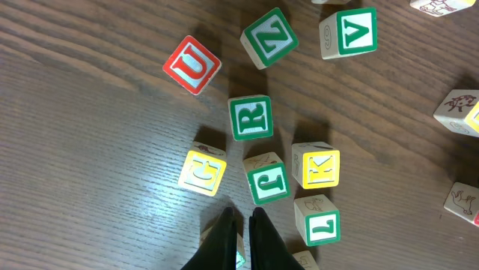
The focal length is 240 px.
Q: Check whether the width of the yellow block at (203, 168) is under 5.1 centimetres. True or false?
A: True.
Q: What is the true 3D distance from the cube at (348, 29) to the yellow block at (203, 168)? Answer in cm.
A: Around 14.4 centimetres.
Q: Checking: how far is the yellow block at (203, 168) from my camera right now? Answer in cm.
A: Around 18.2 centimetres.
